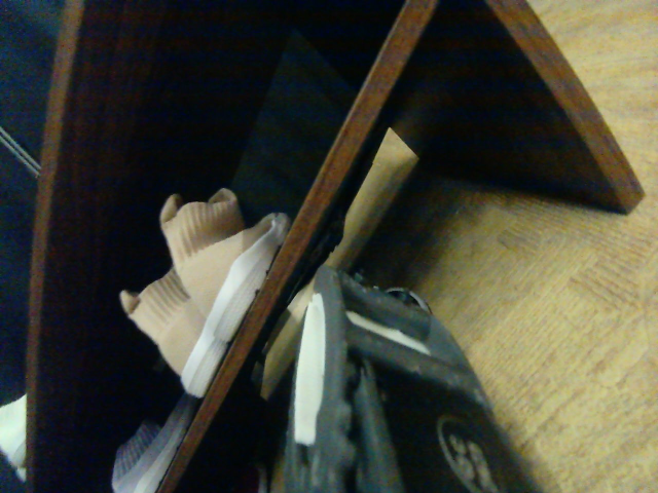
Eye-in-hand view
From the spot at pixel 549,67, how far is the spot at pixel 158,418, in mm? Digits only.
428
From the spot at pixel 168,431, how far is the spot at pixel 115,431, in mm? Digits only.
58
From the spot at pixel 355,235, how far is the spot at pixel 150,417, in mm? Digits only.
312
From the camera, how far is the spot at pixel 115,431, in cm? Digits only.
33.1
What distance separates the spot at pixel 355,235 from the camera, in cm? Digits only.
41.8
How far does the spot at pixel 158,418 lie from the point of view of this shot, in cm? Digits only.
33.9
